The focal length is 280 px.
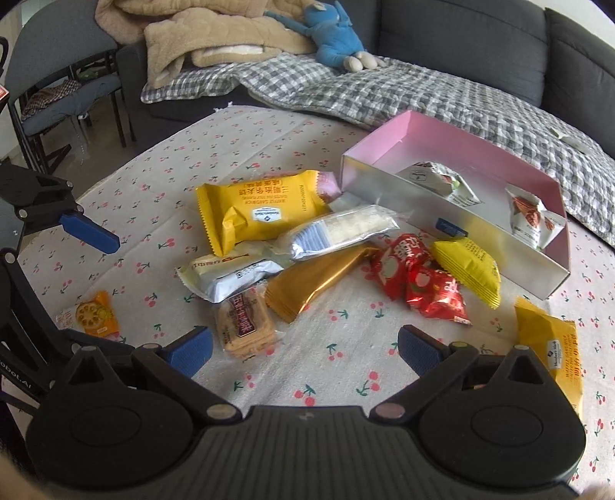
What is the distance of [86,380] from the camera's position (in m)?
0.06

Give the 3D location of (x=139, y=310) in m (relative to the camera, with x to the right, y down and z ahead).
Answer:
(-0.139, 0.041, 0.211)

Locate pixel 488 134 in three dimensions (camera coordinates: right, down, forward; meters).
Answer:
(0.284, -0.196, 0.344)

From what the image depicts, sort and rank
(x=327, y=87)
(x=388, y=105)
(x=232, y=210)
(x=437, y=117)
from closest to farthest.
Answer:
(x=232, y=210) → (x=437, y=117) → (x=388, y=105) → (x=327, y=87)

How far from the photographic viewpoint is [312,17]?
62.7 cm

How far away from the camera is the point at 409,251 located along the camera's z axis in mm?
198

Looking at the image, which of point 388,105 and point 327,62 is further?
point 327,62

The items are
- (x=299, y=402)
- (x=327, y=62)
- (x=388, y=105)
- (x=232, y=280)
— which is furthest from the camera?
(x=327, y=62)

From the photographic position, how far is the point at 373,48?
2.402 ft

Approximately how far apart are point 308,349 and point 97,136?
2159 millimetres

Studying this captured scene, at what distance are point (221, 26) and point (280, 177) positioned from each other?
66.8 cm

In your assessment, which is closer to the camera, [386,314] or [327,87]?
[386,314]

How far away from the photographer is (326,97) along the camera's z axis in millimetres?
448

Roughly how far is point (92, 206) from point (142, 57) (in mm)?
677

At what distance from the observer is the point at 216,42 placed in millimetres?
547

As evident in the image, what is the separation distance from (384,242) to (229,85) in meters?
0.52

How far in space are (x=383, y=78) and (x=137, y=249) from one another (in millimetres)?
545

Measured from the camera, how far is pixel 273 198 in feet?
0.78

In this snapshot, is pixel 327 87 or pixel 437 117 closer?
pixel 437 117

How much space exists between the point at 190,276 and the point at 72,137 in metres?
2.13

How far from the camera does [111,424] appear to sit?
0.133ft

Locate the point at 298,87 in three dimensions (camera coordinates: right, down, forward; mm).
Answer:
(-12, -365, 524)

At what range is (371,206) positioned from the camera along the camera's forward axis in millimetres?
231
